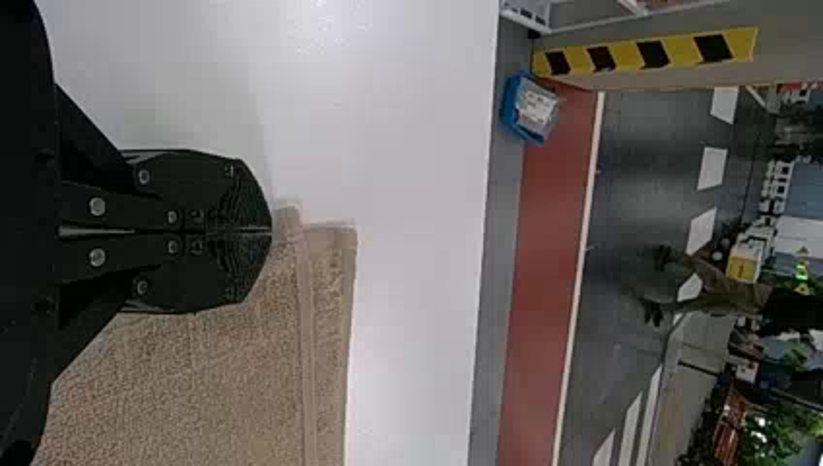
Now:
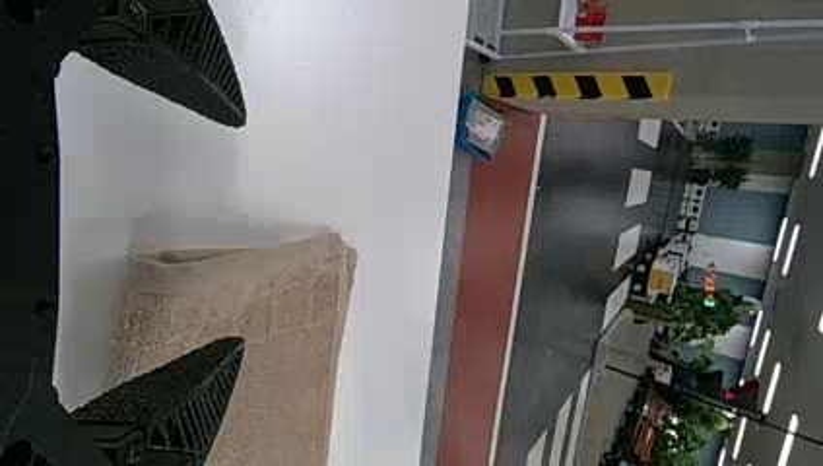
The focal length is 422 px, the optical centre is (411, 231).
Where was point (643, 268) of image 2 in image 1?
[720, 256]
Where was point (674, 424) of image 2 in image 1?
[761, 426]
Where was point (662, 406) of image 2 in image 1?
[746, 406]
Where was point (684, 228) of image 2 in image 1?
[767, 210]
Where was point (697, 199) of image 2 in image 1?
[783, 177]
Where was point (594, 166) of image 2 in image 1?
[661, 145]
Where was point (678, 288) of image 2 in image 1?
[762, 276]
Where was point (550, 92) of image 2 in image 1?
[609, 63]
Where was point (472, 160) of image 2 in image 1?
[524, 144]
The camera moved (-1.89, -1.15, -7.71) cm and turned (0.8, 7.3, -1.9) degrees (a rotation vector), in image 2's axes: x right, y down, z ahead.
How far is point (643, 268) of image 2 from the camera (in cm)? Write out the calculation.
Same point in image 1: (720, 256)
Lens distortion: small
With the camera's turn undone = (720, 256) rotated by (-0.8, -7.3, 1.9) degrees = (643, 268)
Shift in x = 643 - 643 = 0 px, too small to triangulate
Estimated depth ~ 790.6 cm
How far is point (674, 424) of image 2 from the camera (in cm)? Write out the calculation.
Same point in image 1: (761, 426)
Lens distortion: small
With the camera's turn undone = (761, 426) rotated by (-0.8, -7.3, 1.9) degrees = (674, 425)
Shift in y = 425 - 424 = 1 px, too small to triangulate
Estimated depth ~ 1107.2 cm
